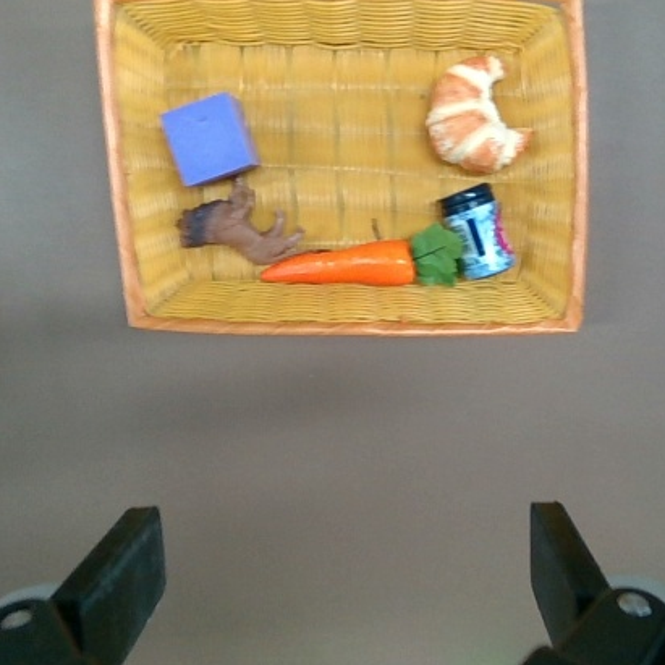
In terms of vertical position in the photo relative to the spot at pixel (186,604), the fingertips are further up.
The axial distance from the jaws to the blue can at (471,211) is 39 cm.
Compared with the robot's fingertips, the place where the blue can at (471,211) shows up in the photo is higher.
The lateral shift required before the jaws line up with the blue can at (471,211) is 9 cm to the right.
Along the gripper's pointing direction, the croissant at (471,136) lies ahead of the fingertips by 39 cm.
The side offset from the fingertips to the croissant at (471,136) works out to 8 cm to the right.
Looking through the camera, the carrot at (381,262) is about 57 cm away.
